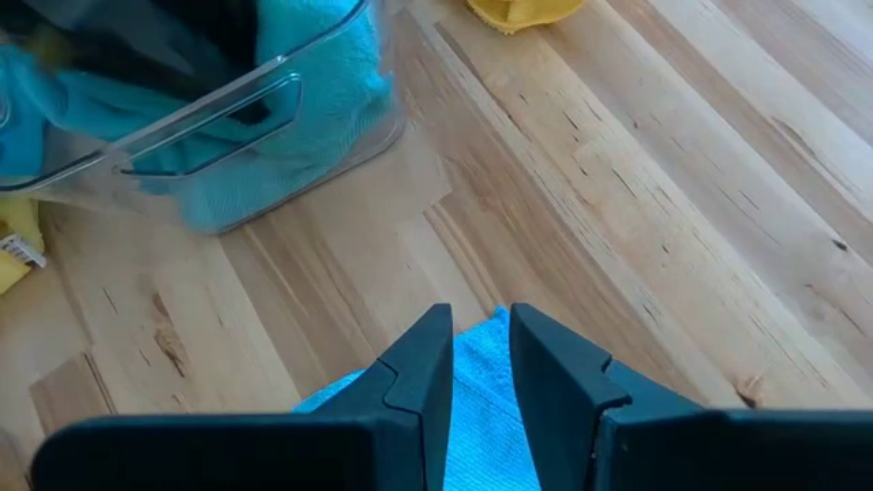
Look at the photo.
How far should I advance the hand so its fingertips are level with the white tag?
Roughly 136 millimeters.
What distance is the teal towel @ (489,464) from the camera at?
The camera is 193 millimeters from the teal towel @ (489,464).
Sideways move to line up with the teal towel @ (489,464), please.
Roughly 10 millimeters right.
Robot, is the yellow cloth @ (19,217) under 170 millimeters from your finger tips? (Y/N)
N.
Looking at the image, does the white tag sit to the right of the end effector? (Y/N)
N.
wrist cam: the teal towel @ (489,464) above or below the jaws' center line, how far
Roughly 102 millimeters down.
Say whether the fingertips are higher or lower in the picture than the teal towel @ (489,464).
The fingertips are higher in the picture.
